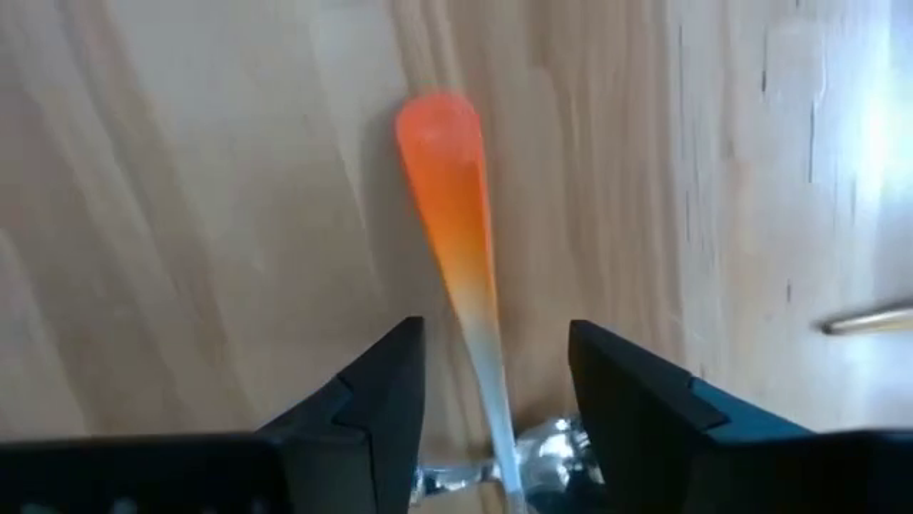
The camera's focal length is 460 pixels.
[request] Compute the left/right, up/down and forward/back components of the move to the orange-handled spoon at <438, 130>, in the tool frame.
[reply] Left by 1.6 cm, then up by 4.6 cm, then forward by 0.6 cm.
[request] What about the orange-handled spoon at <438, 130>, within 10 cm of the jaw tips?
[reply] Yes.
